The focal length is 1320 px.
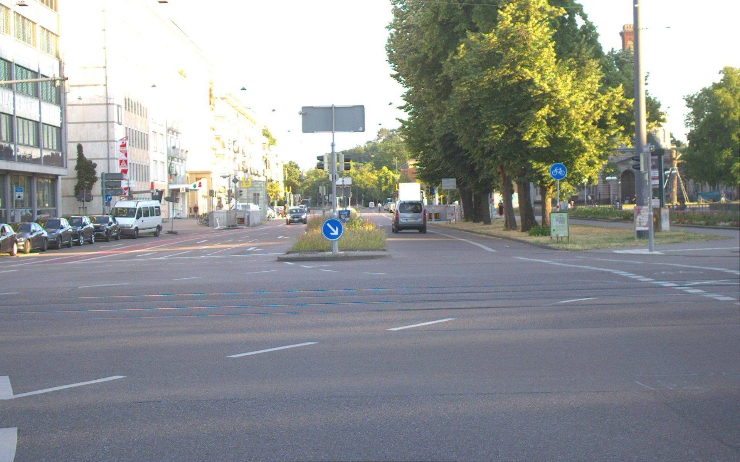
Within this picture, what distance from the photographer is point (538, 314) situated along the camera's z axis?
17223 mm

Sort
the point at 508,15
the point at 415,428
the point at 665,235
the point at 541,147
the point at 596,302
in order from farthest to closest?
the point at 508,15 → the point at 541,147 → the point at 665,235 → the point at 596,302 → the point at 415,428

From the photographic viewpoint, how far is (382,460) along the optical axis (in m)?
8.09

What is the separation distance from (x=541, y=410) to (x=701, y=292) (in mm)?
11056

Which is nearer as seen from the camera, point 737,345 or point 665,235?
point 737,345

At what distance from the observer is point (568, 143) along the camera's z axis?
54708 millimetres

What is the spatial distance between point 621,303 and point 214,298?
676cm

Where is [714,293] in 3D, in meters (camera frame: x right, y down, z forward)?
(5.27, 1.01, 20.06)

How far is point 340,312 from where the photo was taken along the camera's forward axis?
1849 cm

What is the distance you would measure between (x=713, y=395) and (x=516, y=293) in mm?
10127

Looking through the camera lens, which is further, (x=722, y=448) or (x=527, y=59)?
(x=527, y=59)

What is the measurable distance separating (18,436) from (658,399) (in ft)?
16.2

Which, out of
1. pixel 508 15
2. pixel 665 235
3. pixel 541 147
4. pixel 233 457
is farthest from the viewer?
pixel 508 15

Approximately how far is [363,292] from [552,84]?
103 feet

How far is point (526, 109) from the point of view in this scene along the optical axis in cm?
5526

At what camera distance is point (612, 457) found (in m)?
8.18

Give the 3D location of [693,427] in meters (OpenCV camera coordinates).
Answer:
(2.28, 1.40, 9.25)

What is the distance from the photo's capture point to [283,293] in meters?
22.1

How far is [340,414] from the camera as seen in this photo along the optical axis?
9788 mm

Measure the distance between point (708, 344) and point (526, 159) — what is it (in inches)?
1763

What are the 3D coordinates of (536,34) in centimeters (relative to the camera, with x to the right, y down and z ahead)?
(684, -772, 5355)

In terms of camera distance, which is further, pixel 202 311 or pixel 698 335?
pixel 202 311

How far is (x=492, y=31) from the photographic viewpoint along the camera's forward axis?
62898 mm
